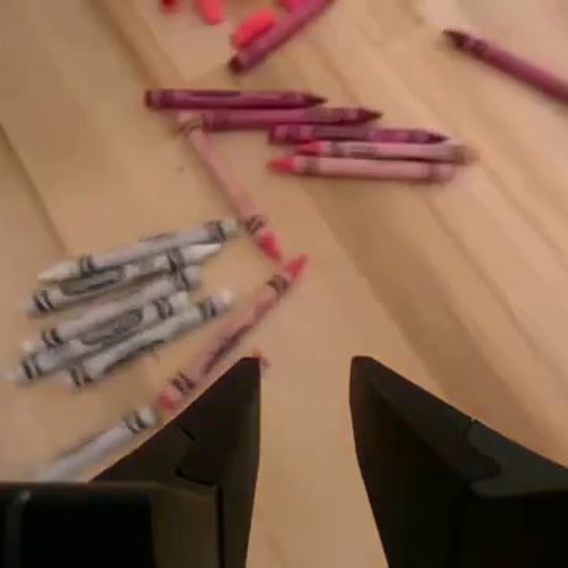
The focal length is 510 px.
Which direction, left or right from the camera's perspective, does the pink crayon at (294, 164) travel if someone pushes it directly toward the dark red crayon at (179, 100)?
left
Would sliding the pink crayon at (294, 164) leftward in the image start closing the horizontal gap to the dark red crayon at (179, 100)?
yes
